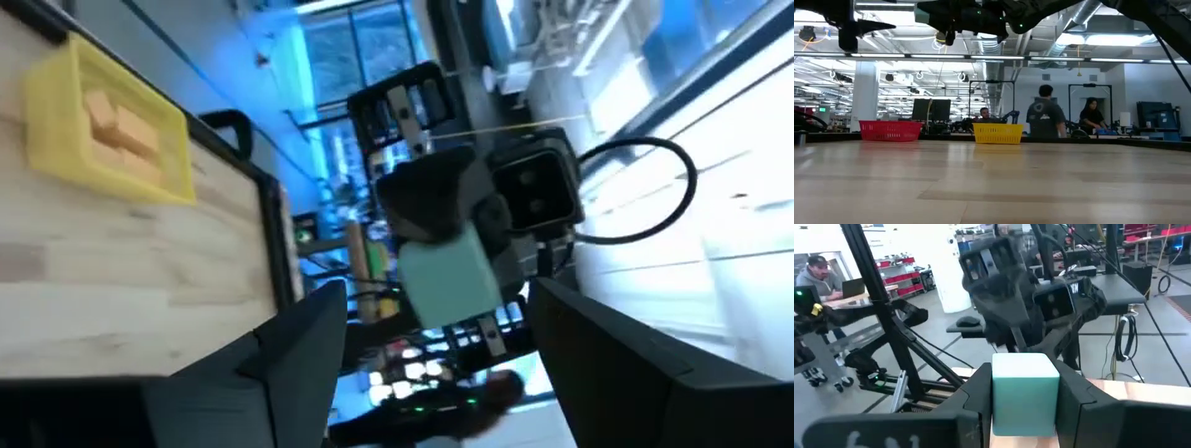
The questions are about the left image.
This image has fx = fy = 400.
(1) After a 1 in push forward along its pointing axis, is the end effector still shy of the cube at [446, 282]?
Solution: yes
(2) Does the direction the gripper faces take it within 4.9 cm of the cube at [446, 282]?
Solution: yes
